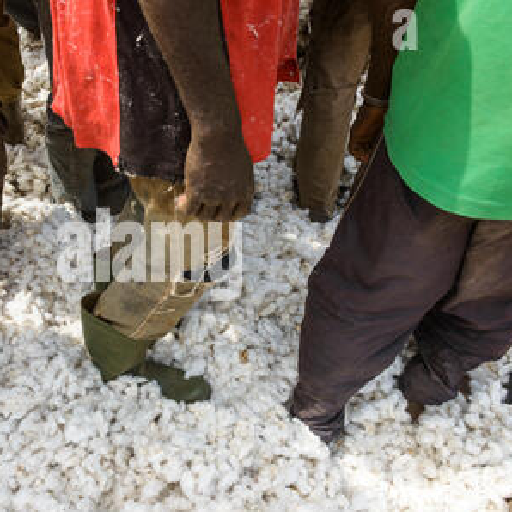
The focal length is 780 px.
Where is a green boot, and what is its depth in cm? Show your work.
Position in the image: (134, 358)
Edge pixels: (83, 325), (207, 399)
Size in pixels = sqrt((207 - 83)^2 + (399 - 325)^2) = 144 px
Actual size ≈ 33.0 cm
Depth = focal length * actual size / size in pixels = 780 * 33.0 / 144 = 178.8 cm
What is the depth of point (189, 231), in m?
1.49
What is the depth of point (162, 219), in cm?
149.1
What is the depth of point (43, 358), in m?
1.91
